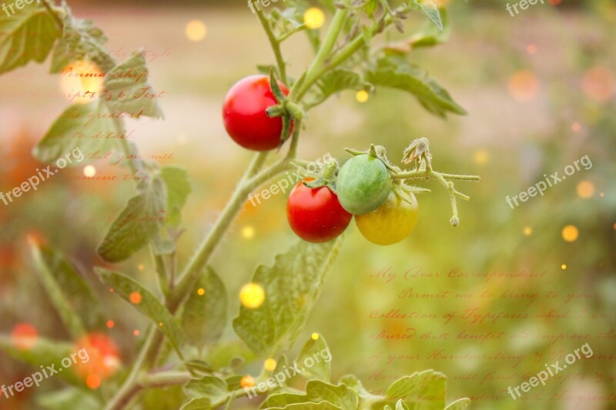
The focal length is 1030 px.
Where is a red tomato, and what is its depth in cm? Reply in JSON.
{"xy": [252, 114], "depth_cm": 34.7}
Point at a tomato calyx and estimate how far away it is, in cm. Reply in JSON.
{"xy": [283, 108], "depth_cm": 34.1}
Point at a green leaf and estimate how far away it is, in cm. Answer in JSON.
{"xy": [286, 297], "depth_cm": 37.2}
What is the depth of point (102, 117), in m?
0.398
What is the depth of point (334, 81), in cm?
36.5
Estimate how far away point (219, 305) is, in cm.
39.4
